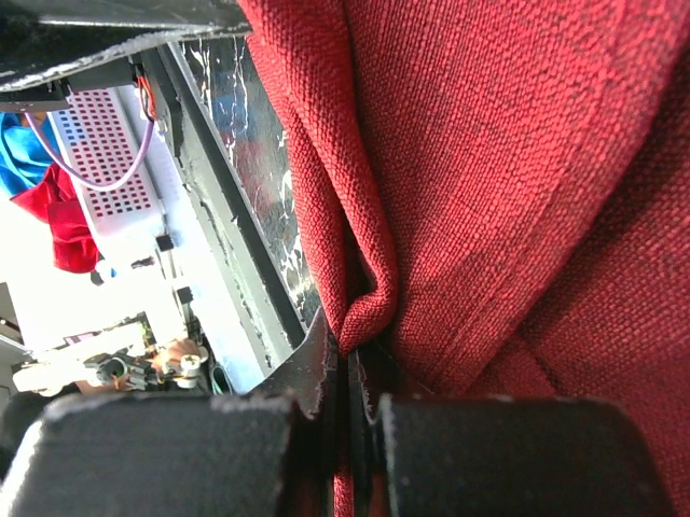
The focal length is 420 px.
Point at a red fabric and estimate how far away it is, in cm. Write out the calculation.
Location: (51, 199)
Edge pixels: (38, 185), (93, 267)
Size in pixels = sqrt((93 - 38)^2 + (267 - 185)^2) = 99 px
Actual size ≈ 14.4 cm
Distance = focal length * actual size / size in pixels = 420 * 14.4 / 99 = 61.1 cm
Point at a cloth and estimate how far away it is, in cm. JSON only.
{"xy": [25, 161], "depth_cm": 59.4}
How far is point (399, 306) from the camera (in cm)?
10.2
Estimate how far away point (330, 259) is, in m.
0.105
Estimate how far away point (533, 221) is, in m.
0.072
